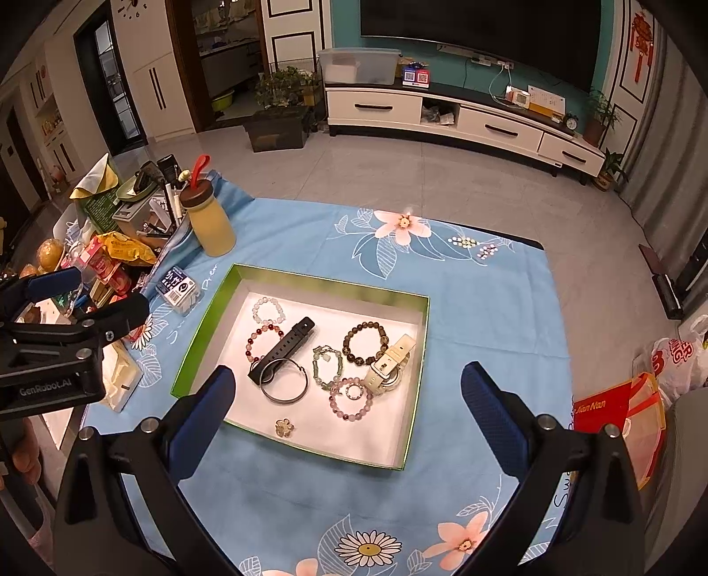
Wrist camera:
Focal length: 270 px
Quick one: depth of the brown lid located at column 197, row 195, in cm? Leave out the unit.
37.0
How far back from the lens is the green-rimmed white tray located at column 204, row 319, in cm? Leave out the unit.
31.4
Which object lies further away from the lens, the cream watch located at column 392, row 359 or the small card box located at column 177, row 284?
small card box
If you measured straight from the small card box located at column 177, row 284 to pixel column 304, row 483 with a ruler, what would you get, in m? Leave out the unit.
0.366
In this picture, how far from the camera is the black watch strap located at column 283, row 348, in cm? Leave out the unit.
33.3
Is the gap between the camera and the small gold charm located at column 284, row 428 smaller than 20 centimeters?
No
